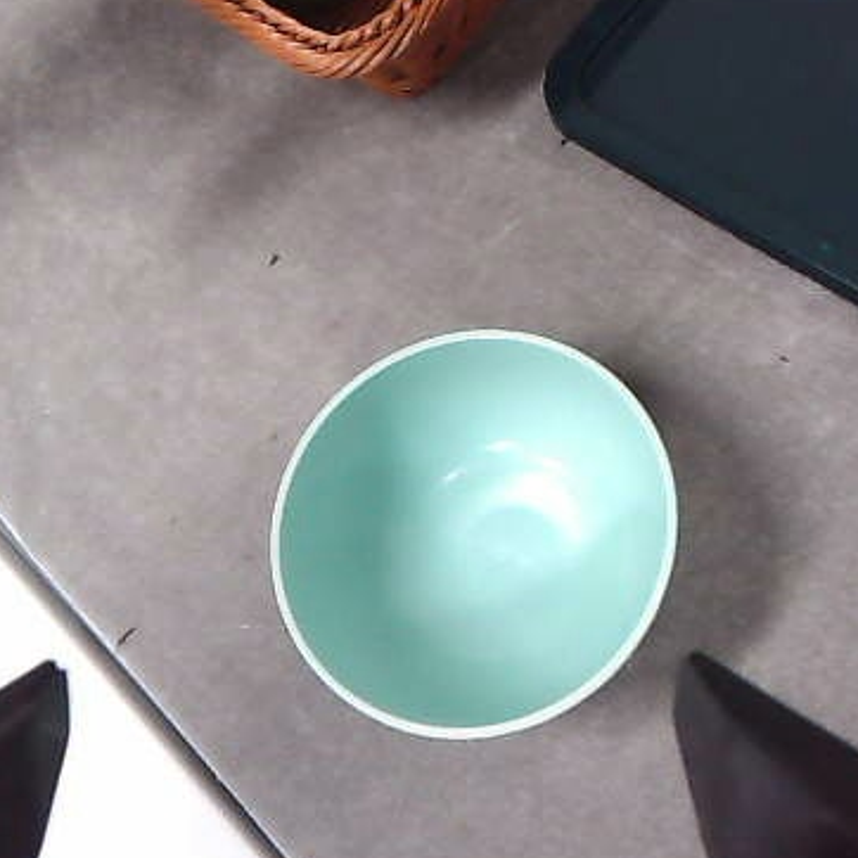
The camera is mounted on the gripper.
I need to know whether the bowl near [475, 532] is less than 160 mm from the hand's fingertips. (Y/N) -> N.
